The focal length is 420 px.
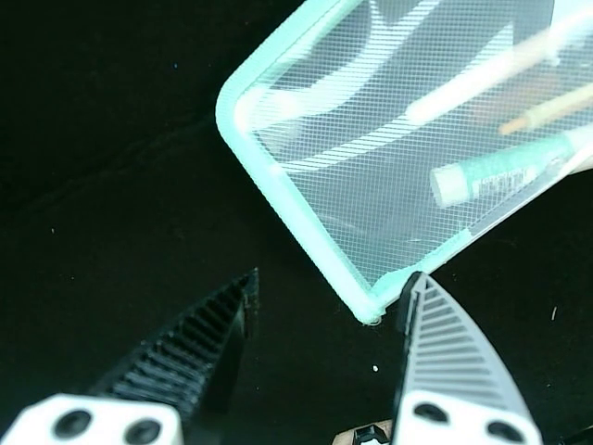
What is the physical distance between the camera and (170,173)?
8.28 inches

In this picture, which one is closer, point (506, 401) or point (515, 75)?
point (506, 401)

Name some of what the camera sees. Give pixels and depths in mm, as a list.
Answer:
- mint tube (491, 171): 197 mm
- pencil (547, 107): 188 mm

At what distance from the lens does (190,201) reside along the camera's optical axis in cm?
21.5

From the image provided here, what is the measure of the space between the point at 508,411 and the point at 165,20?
18.9 centimetres

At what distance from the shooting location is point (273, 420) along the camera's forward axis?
26.2 cm

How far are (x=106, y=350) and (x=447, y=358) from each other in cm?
21.6

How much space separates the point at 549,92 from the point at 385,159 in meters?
0.08

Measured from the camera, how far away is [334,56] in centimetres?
18.7

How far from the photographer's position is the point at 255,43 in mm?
188

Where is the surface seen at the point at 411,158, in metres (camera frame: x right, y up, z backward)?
(0.059, 0.028, -0.199)

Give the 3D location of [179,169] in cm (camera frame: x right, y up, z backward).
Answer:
(-5.3, 2.4, -20.9)

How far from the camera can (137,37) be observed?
0.622 feet

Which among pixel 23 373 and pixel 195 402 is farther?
pixel 23 373

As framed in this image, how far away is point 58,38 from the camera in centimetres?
19.1

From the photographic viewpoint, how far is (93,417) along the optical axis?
7.2 centimetres

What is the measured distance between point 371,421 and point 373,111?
0.19m
